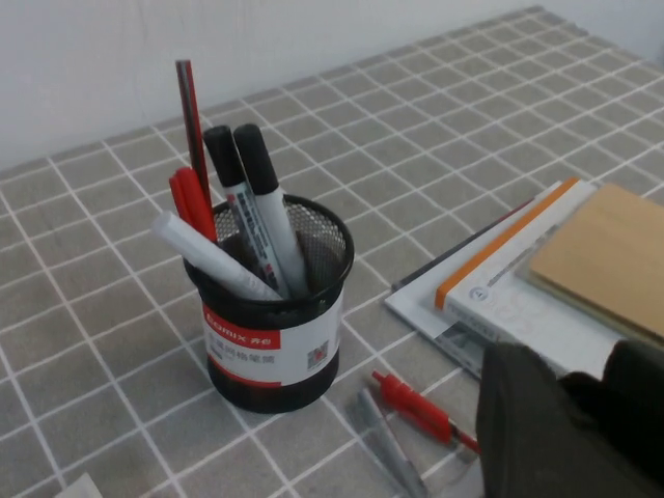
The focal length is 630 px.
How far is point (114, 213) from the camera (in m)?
0.501
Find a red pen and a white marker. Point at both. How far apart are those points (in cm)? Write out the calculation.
Red pen: pixel (397, 393), depth ≈ 37.2 cm
White marker: pixel (197, 249), depth ≈ 30.7 cm
Offset in the image plane ≈ 13.5 cm
Depth offset = 37.2 − 30.7 = 6.5 cm
Straight-line distance = √(offset in the image plane² + depth offset²) = √(13.5² + 6.5²) = 15.0 cm
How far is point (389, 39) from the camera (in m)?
0.734
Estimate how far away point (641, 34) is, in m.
1.024
